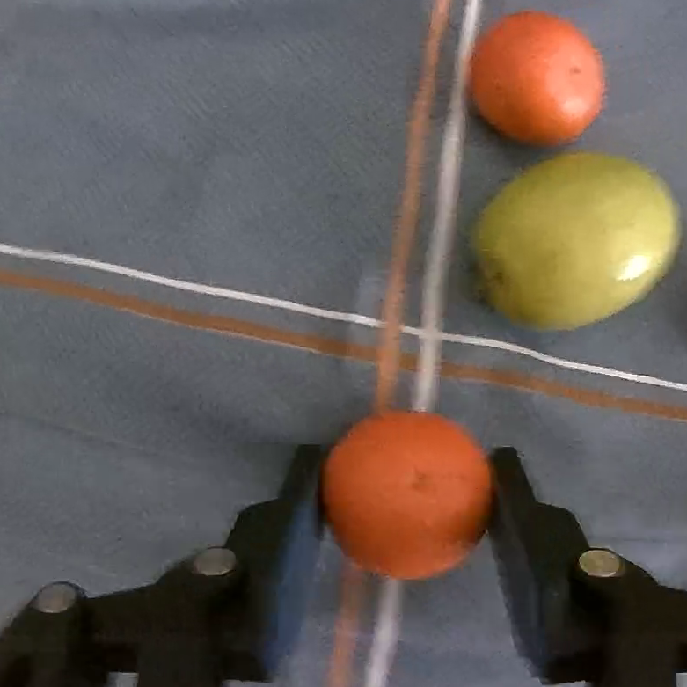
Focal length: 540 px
Would the green fruit at (578, 236) mostly fit inside a crop of the image's left half? -> No
In a horizontally mirrored copy of this shot, the green fruit at (578, 236) sits on which side of the small orange at (407, 482), right or left? -> Left
